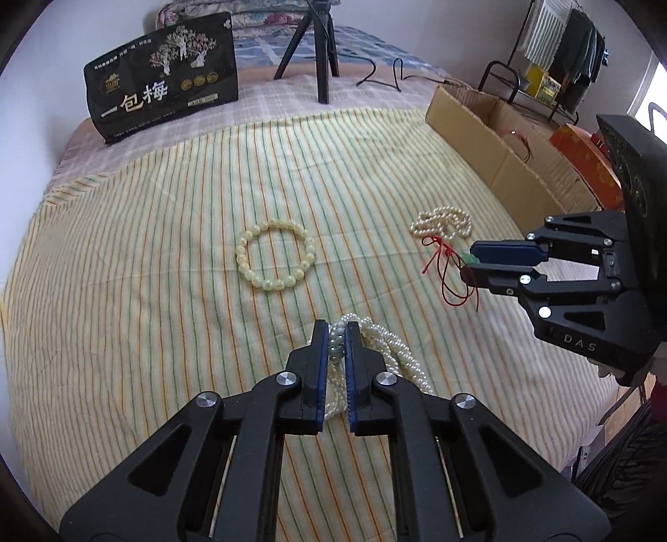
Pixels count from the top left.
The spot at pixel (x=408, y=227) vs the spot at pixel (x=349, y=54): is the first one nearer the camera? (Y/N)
Y
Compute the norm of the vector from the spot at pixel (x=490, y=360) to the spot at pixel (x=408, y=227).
As the crow flies, the spot at pixel (x=490, y=360) to the spot at pixel (x=408, y=227) is 0.127 m.
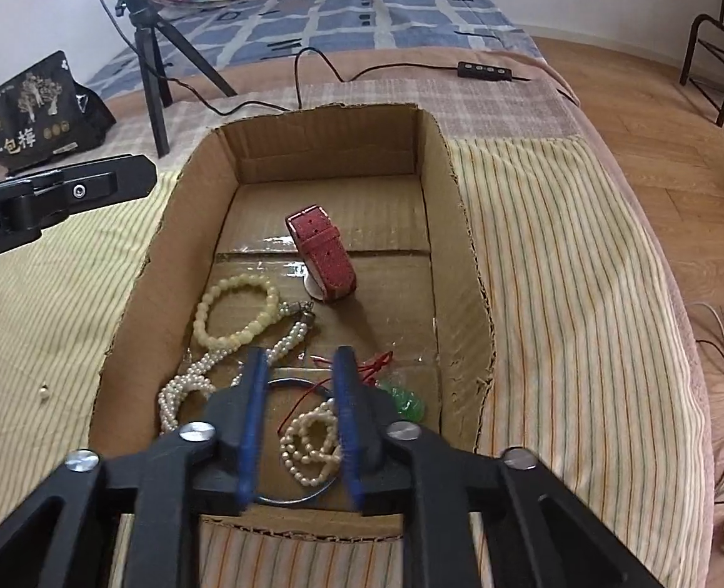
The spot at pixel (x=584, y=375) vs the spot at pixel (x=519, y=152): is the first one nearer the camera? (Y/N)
Y
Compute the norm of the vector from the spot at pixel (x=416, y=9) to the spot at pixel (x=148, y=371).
As the crow flies, the spot at pixel (x=416, y=9) to the spot at pixel (x=148, y=371) is 0.807 m.
